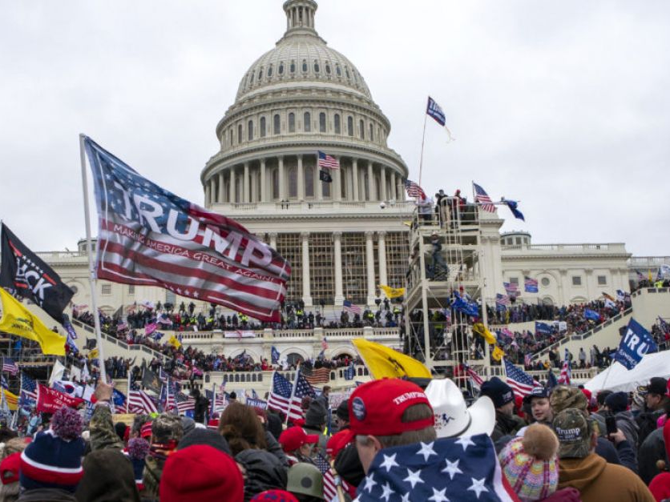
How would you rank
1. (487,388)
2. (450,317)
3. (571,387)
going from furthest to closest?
(450,317) → (487,388) → (571,387)

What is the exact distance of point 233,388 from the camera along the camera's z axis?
36697mm

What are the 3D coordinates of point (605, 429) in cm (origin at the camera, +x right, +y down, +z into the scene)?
(243, 161, 726)

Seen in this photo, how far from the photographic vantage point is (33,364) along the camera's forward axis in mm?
36151

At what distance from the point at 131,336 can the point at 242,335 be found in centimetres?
665

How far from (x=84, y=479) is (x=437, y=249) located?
2499cm

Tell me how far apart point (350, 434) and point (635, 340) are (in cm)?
1202

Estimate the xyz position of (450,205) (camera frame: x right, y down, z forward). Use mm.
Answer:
(4387, -1743, 30758)

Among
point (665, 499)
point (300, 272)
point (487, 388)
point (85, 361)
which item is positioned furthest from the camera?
point (300, 272)

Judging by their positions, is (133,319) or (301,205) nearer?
(133,319)

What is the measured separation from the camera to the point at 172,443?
19.1 ft

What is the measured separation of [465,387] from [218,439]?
817 inches

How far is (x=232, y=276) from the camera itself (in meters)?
11.8

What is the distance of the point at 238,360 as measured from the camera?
145 feet

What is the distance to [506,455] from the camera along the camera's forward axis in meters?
4.06

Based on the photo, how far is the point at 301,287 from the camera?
70.8 m

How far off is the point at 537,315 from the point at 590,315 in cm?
958

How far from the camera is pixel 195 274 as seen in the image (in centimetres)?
1168

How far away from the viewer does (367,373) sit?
37.8 metres

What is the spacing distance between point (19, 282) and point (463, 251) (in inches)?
795

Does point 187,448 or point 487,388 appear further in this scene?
point 487,388

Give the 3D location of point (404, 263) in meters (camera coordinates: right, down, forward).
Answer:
(6.17, 1.07, 71.70)

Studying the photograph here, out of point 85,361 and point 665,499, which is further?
point 85,361
